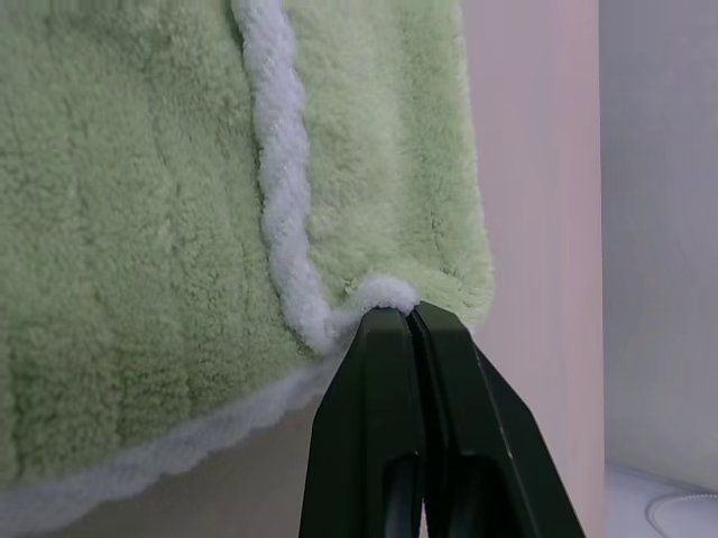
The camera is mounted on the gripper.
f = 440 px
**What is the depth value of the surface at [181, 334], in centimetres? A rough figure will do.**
6 cm

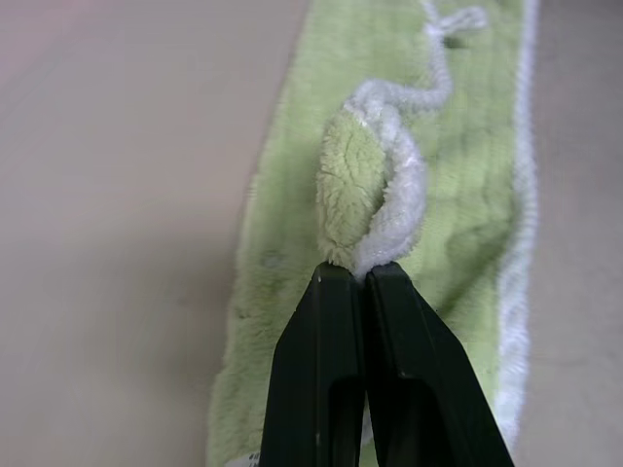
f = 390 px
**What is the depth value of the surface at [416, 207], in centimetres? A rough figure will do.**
9 cm

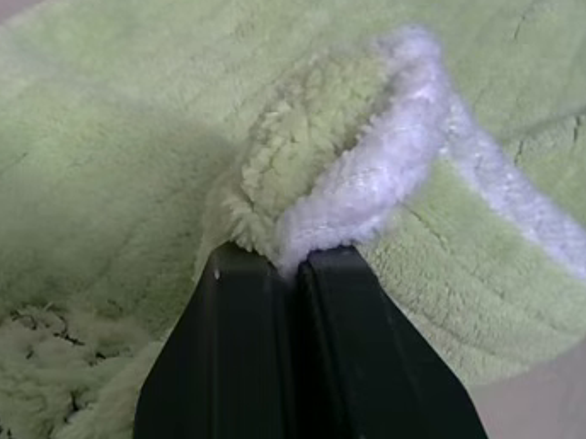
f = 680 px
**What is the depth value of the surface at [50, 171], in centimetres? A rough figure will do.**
14 cm

